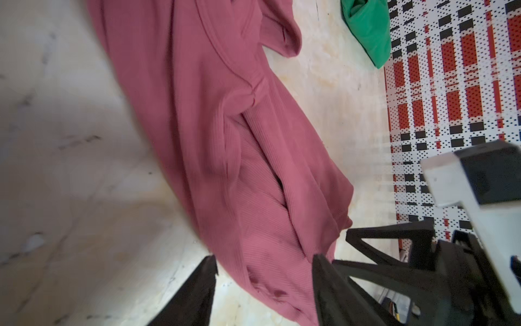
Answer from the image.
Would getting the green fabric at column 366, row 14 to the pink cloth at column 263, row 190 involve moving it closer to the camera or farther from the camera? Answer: Closer.
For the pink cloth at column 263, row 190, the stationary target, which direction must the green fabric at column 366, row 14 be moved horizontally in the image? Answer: Left.
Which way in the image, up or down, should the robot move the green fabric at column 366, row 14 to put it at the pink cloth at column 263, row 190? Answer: Down.
